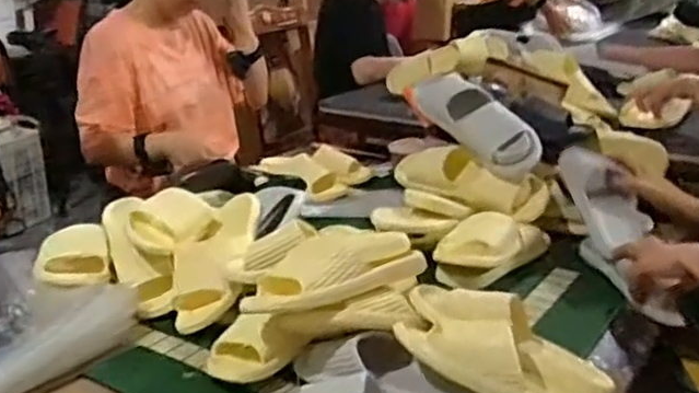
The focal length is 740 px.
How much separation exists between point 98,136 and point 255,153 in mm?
550

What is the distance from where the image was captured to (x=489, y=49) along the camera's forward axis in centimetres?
213.4

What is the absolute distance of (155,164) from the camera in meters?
1.779

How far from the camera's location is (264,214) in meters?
1.177

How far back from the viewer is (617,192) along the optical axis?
138.2 cm

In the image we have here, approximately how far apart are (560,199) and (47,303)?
36.60 inches

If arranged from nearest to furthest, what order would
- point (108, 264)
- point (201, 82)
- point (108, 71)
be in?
point (108, 264) < point (108, 71) < point (201, 82)

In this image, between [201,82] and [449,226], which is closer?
[449,226]

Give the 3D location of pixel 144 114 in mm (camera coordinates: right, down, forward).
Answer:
(-483, -194, 1719)

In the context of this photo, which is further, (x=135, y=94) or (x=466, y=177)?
(x=135, y=94)

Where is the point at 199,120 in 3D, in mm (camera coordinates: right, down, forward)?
(-377, -190, 1835)

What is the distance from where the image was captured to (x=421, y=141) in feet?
5.731

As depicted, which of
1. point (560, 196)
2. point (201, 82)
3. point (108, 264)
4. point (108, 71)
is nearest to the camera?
point (108, 264)

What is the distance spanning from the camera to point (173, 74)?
70.03 inches

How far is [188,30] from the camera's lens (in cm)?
189.8

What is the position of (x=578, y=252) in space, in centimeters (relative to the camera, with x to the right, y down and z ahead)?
(41.8, 10.2, 136.0)

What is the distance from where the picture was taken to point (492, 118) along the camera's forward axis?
1.434 m

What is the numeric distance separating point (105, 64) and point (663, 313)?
126.9 centimetres

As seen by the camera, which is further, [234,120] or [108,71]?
[234,120]

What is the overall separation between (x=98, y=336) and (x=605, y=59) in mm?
1885

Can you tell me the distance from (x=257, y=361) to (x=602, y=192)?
770 mm

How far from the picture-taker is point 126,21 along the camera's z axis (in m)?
1.734

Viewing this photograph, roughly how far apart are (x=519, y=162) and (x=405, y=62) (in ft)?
2.755
